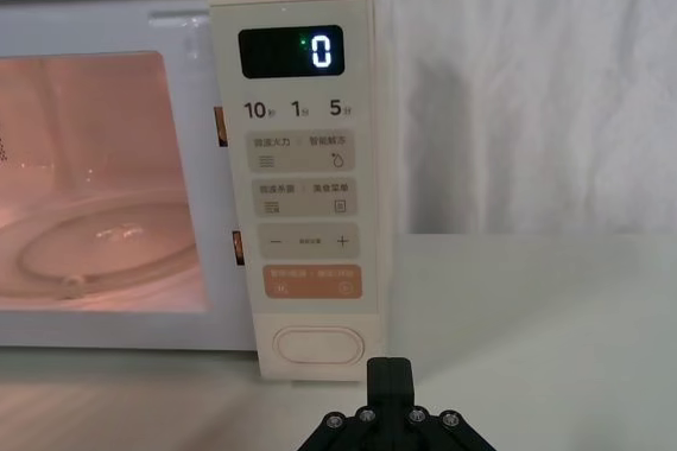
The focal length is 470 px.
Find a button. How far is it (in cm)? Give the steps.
Pixel: (301, 344)
Endpoints: (273, 344), (363, 346)
Span in pixels = √((363 − 273)² + (346 − 344)²) = 90 px
Real span ≈ 5.8 cm
Distance = focal length × real span / span in pixels = 470 × 5.8 / 90 = 30.3 cm
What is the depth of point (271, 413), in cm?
29.9
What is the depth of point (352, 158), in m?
0.251
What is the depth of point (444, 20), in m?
0.538
